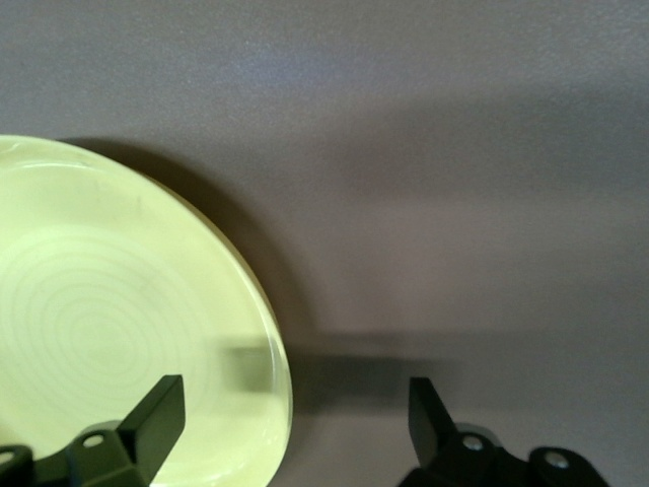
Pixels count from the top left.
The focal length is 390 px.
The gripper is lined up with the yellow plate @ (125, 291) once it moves 71 mm to the left and 41 mm up.
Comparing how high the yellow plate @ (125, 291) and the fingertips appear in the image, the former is higher.
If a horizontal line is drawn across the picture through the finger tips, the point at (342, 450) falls below it.
